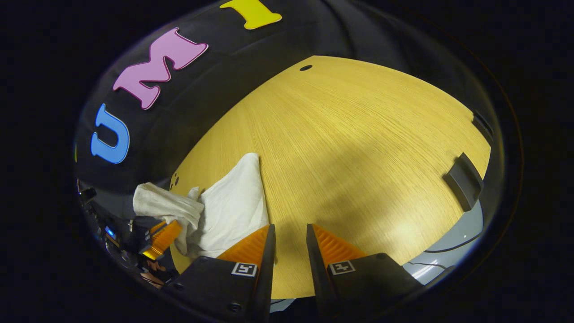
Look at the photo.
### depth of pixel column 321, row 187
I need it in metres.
Pixel column 321, row 187 sits about 0.213 metres away.

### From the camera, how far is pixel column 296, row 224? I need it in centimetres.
Pixel column 296, row 224 sits about 20.3 centimetres away.

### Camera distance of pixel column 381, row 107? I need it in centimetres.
Looks like 21.2 centimetres.

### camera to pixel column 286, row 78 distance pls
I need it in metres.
The camera is 0.493 metres from pixel column 286, row 78.

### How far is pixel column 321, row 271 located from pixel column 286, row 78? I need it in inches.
Approximately 25.3 inches.

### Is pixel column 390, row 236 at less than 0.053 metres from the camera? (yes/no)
No

